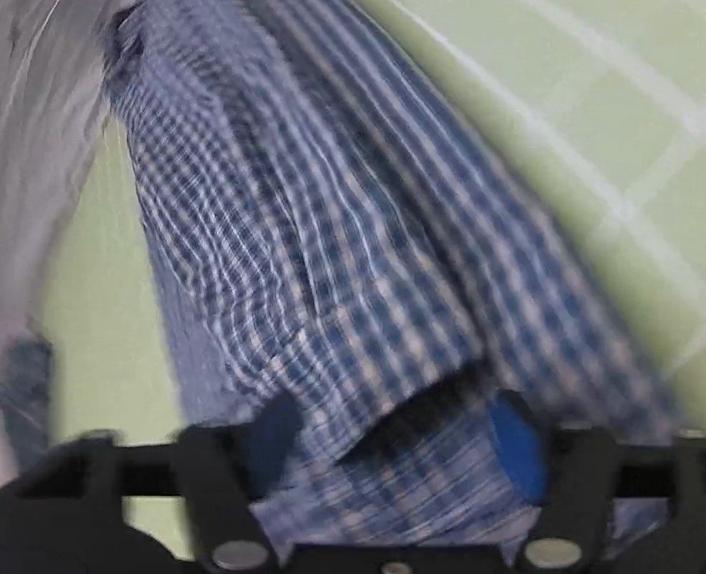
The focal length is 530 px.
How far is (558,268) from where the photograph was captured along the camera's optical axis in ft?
0.48

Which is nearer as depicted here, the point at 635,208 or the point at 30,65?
the point at 635,208

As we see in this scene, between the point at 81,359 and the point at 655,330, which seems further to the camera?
the point at 81,359

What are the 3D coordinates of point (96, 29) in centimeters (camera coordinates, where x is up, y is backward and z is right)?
(33.0, -58.3, -34.5)

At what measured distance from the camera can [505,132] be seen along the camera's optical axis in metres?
0.18

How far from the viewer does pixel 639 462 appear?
0.257 feet

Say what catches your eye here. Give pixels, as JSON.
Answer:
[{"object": "shirt", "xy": [317, 238]}]

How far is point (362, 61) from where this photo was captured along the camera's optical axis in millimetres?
225

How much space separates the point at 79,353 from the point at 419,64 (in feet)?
1.62

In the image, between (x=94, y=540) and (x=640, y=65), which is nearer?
(x=94, y=540)

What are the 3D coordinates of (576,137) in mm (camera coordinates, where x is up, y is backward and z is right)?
(50, -163, 74)

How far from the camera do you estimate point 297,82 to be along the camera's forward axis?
0.764 ft

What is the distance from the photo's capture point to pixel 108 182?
53.1 cm

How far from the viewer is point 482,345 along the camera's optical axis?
150mm

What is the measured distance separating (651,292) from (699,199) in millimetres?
32

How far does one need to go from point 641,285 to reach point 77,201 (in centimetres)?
70.3

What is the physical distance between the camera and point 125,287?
430mm

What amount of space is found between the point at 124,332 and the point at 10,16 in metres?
0.46
